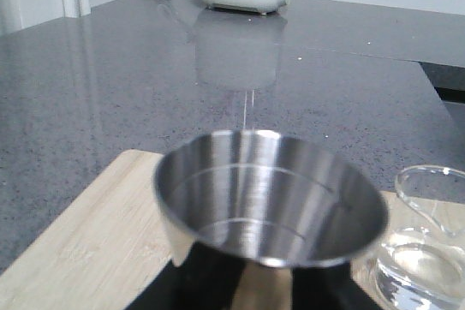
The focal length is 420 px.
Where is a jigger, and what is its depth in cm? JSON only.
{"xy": [264, 209], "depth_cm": 12.1}
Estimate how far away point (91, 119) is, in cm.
40.5
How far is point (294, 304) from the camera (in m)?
0.078
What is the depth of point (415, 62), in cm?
69.5
